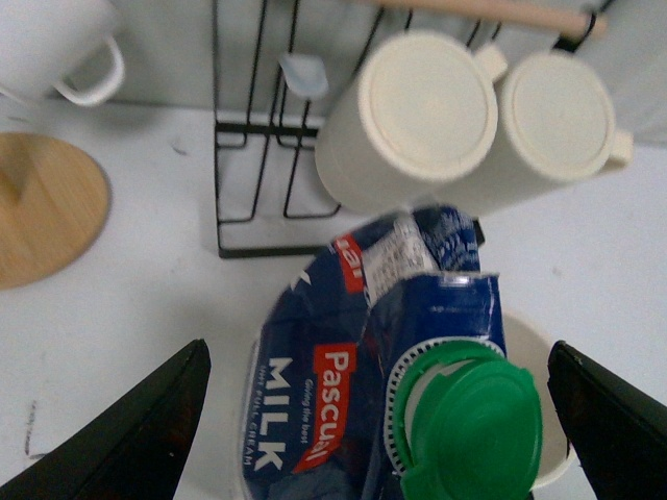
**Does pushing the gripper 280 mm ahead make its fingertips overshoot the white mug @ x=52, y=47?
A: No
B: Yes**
B

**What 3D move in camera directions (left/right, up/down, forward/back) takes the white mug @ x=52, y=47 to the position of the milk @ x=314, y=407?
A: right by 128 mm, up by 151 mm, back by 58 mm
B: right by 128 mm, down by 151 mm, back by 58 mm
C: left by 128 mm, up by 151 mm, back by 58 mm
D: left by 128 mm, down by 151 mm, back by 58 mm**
B

